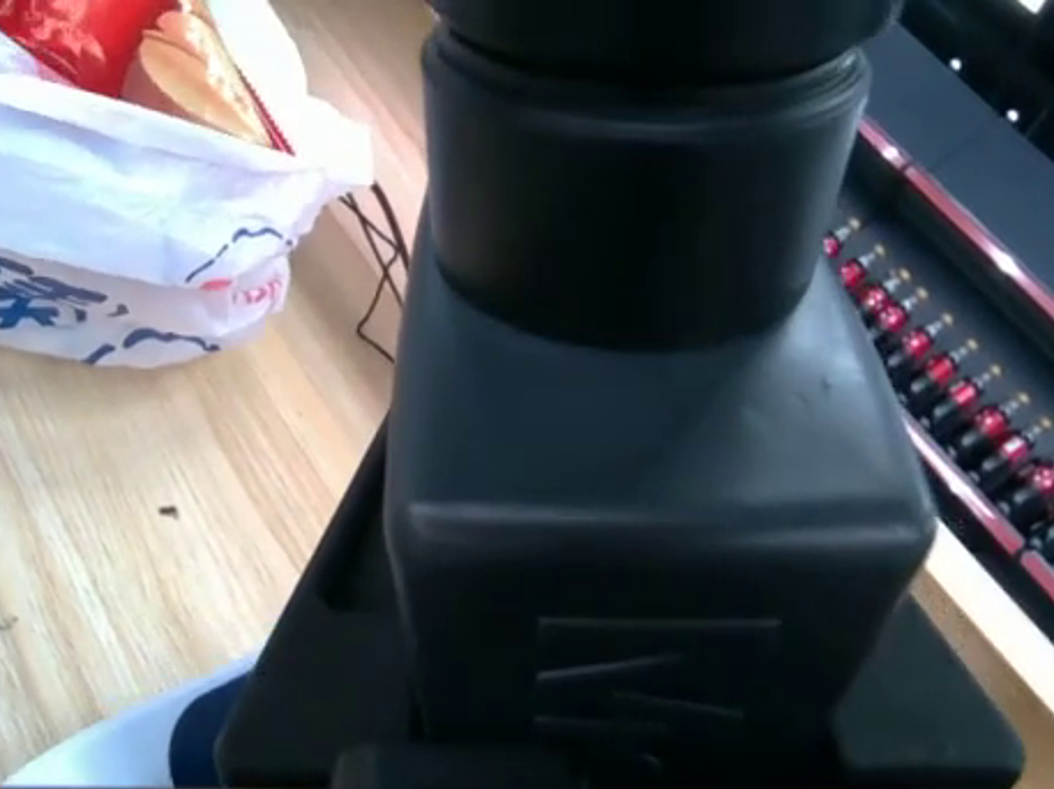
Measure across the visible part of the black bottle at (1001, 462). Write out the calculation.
Actual size ≈ 19.1 cm
Endpoints: (980, 487), (1042, 419)
Size in pixels = √((1042 − 980)² + (487 − 419)²) = 92 px
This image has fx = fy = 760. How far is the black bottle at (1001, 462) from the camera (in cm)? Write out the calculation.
Distance = focal length × actual size ÷ size in pixels = 760 × 19.1 ÷ 92 = 157.8 cm
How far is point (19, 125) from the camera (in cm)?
16.0
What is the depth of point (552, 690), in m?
0.060
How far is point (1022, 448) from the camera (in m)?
1.560
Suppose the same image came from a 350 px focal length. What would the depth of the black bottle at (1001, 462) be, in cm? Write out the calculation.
Distance = focal length × actual size ÷ size in pixels = 350 × 19.1 ÷ 92 = 72.7 cm
